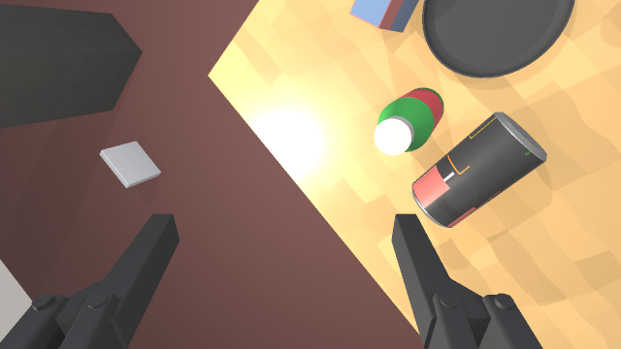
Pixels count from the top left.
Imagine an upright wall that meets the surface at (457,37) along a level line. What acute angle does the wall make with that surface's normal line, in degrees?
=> 0
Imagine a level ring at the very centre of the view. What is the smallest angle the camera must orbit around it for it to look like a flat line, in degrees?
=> 58
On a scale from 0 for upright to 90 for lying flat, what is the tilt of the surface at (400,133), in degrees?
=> 90
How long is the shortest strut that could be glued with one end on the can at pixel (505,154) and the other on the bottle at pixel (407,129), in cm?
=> 2.9
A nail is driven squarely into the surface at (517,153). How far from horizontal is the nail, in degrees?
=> 82
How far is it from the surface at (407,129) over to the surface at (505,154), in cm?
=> 11.9
